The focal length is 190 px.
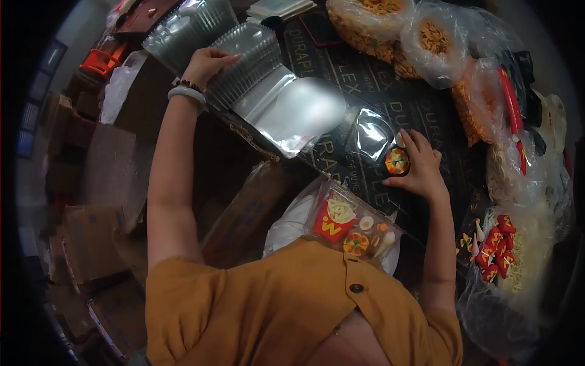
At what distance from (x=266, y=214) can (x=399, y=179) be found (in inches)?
15.30

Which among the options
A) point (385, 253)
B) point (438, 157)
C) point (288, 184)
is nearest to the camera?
point (438, 157)

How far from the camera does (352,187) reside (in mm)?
382

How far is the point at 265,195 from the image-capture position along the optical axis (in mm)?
478

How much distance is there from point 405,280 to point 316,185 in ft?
1.701

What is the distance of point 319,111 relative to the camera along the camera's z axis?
15.56 inches

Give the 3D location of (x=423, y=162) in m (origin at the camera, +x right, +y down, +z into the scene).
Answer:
(0.238, -0.039, 0.311)

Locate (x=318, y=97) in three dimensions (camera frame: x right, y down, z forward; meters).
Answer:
(0.037, -0.195, 0.397)

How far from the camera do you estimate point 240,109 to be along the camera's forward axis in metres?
0.405

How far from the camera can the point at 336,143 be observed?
391 millimetres

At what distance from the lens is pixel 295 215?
19.47 inches

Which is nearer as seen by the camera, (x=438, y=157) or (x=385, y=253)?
(x=438, y=157)

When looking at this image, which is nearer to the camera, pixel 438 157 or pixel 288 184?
pixel 438 157

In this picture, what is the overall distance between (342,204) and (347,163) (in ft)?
0.288

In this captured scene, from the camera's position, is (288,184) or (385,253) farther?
(288,184)

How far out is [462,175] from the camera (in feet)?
1.200

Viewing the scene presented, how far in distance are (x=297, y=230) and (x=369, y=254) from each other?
0.605ft

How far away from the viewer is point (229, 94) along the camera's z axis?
14.23 inches

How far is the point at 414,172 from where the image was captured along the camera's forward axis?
1.054 feet

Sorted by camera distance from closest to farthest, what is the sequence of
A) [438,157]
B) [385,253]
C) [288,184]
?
[438,157] → [385,253] → [288,184]

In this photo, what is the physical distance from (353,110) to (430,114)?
0.221 metres

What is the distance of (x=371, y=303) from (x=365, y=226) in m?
0.200

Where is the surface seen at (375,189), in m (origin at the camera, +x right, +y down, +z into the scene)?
(0.157, 0.013, 0.380)
